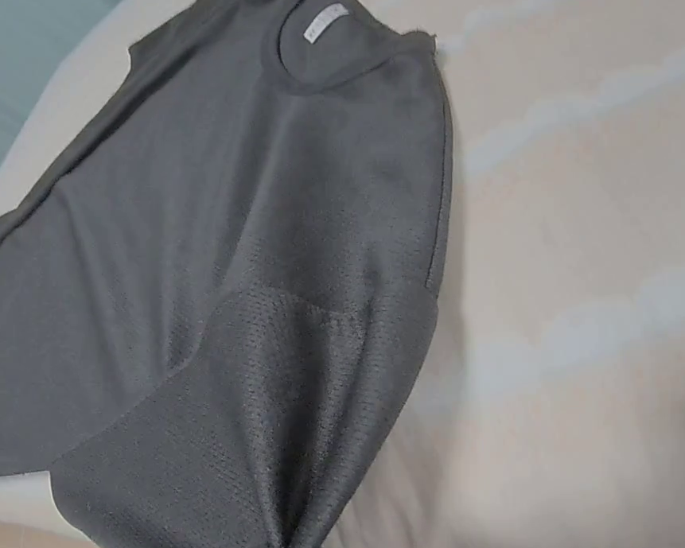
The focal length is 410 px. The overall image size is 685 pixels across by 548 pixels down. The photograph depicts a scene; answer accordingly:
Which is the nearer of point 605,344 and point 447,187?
point 605,344

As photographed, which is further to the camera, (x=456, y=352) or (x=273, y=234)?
(x=273, y=234)

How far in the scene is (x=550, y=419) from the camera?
0.099 meters

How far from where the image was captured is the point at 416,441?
113mm

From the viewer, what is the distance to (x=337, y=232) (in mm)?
149

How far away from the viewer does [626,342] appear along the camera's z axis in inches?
3.87

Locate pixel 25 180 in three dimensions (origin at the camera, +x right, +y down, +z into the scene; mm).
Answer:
(-505, -171, 551)

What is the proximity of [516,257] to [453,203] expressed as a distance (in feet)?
0.101

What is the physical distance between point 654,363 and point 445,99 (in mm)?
125

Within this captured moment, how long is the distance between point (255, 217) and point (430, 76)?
0.319 feet

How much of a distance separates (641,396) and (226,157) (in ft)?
0.672

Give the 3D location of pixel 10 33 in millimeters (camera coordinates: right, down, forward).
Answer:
(-1386, -1135, 1348)

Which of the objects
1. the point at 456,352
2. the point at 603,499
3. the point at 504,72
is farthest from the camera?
the point at 504,72

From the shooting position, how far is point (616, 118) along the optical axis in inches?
5.13

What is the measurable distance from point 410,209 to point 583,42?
0.108 meters

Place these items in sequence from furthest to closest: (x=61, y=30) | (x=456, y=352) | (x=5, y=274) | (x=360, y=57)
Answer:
(x=61, y=30), (x=5, y=274), (x=360, y=57), (x=456, y=352)

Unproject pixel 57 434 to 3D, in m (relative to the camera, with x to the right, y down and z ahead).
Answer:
(-0.146, 0.081, 0.171)

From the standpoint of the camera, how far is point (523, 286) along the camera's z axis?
0.391ft

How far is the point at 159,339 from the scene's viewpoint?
0.539 feet

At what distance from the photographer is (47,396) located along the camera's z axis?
0.187 m

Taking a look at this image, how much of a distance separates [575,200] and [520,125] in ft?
0.130

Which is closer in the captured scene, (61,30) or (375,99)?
(375,99)

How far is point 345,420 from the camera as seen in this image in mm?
100
